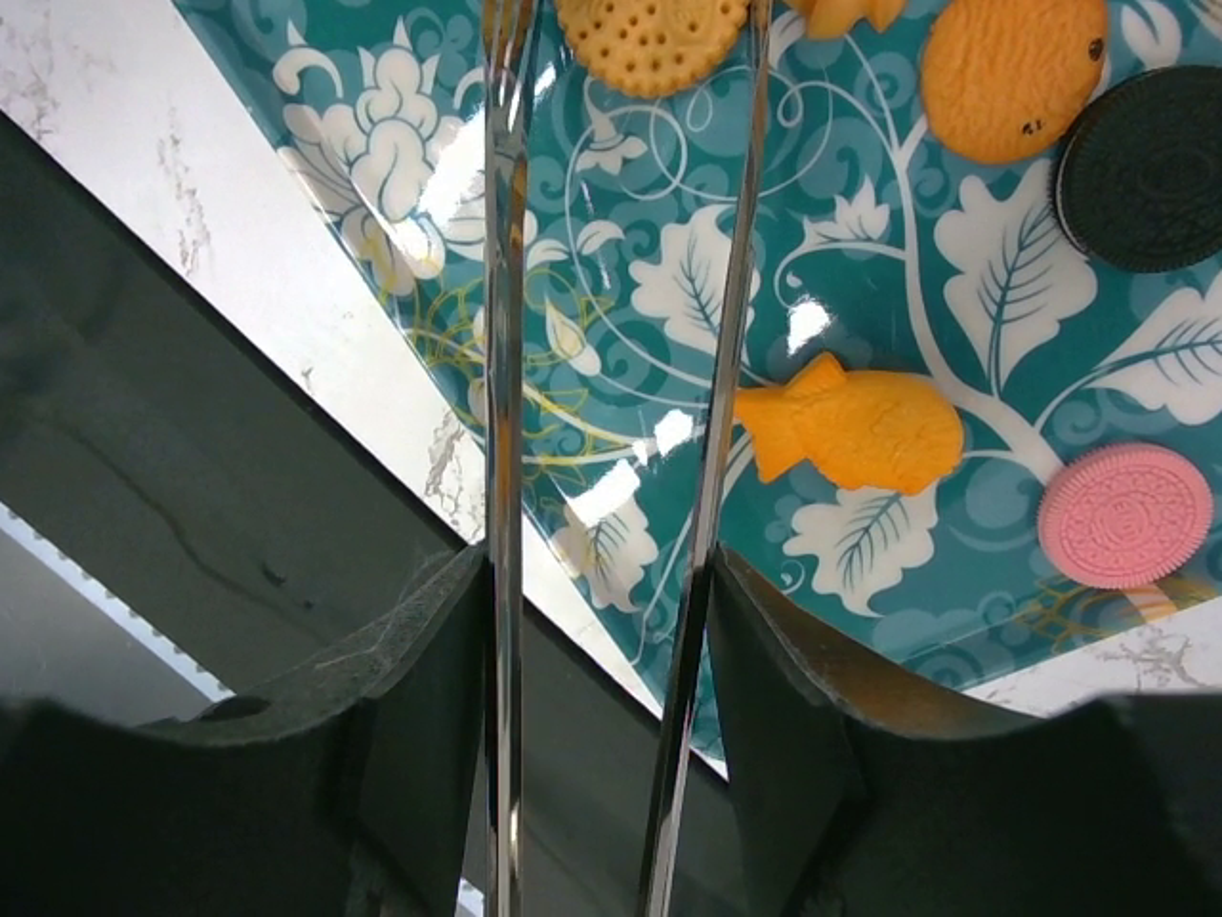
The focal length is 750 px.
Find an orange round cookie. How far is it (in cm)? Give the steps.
Location: (1012, 67)
Endpoints: (923, 82), (1096, 82)
Span in the image = 1096 − 923 = 173 px
Real span ≈ 3.9 cm
Depth = focal length × real span ÷ span in the image = 750 × 3.9 ÷ 173 = 16.9 cm
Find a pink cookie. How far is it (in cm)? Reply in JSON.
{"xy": [1127, 514], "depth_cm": 21.0}
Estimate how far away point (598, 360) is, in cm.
22.1
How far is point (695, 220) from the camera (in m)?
0.203
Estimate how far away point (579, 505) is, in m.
0.240
